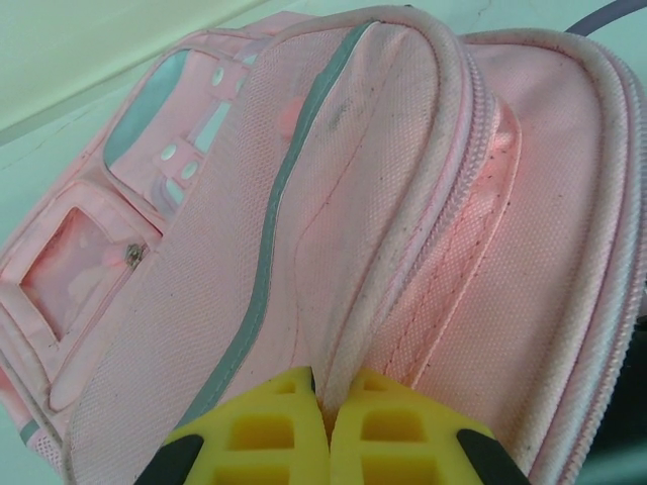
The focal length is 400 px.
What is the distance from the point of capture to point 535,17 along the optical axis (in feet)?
1.227

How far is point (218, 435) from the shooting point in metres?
0.063

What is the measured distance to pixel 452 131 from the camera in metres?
0.081

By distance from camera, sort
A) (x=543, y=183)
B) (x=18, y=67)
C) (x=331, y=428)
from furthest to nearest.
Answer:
(x=18, y=67), (x=543, y=183), (x=331, y=428)

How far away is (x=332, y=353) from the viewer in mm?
79

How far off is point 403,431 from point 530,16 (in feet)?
1.422

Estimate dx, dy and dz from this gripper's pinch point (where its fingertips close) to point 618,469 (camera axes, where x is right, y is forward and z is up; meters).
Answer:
(0.084, 0.021, -0.031)

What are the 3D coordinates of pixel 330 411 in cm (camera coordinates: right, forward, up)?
(0.1, 7.1, -3.0)

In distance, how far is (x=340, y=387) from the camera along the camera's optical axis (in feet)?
0.258

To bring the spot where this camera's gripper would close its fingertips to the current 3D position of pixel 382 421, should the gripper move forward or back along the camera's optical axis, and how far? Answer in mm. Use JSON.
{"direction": "back", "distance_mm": 23}

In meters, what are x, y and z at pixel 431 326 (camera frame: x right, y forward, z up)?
(0.024, 0.088, -0.019)

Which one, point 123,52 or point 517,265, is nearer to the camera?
point 517,265

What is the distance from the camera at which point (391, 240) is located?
0.079 meters

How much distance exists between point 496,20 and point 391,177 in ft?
1.274

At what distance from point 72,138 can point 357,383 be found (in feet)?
1.513

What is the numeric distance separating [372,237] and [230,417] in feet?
0.140

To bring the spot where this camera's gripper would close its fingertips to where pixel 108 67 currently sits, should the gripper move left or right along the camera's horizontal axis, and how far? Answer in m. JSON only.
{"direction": "left", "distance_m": 0.241}

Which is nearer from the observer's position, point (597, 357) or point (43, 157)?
point (597, 357)

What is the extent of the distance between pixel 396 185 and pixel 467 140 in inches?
0.72

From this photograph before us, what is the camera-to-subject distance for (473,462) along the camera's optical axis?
55 millimetres

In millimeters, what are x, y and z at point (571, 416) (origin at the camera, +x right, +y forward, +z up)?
(49, 78, -35)

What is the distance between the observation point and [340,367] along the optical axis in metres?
0.078

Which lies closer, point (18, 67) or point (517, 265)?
point (517, 265)

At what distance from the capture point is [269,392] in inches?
3.10

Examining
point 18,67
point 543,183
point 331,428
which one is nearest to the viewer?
point 331,428

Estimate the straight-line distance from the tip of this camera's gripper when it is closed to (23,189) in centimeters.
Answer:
46.0

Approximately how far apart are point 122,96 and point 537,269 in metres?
0.460
